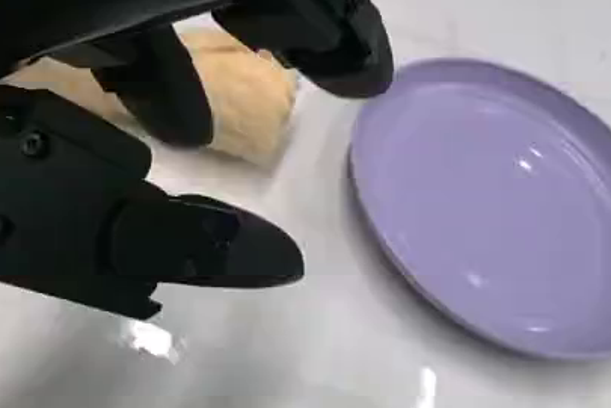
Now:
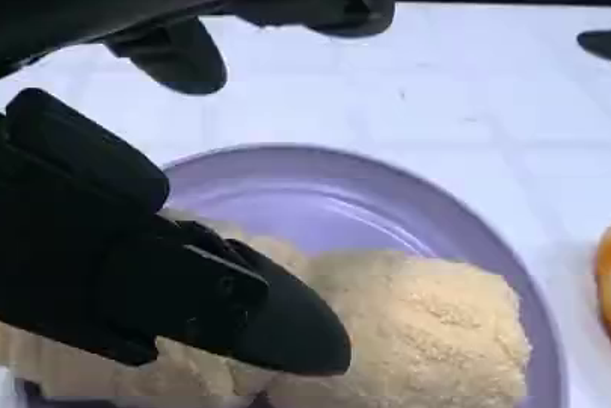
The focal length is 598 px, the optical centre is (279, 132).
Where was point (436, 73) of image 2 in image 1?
out of view
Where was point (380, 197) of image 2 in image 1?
[576, 135]
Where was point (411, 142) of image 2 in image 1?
[599, 99]
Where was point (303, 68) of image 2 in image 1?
[525, 6]
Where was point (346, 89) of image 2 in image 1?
[557, 37]
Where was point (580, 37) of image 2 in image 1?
out of view
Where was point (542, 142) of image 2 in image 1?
out of view
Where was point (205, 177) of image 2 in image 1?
[455, 77]
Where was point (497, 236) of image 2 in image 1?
out of view
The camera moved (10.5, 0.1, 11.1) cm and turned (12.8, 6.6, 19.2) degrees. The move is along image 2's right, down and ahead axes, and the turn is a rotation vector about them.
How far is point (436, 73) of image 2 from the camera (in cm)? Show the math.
In image 1: out of view, so can't triangulate
Estimated depth: about 42.9 cm
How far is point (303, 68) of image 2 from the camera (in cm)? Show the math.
In image 1: (525, 6)
Lens distortion: small
Without the rotation = (525, 6) rotated by (-12.8, -6.6, -19.2) degrees = (413, 84)
Shift in x = 413 - 303 = 110 px
Pixels from centre = 413 - 279 = 134 px
Depth = (focal length * move right - pixels from centre * move ahead) / shift = (598 * 10.5 - 134 * 11.1) / 110 = (6279 - 1487.4) / 110 = 4791.6 / 110 = 43.6 cm
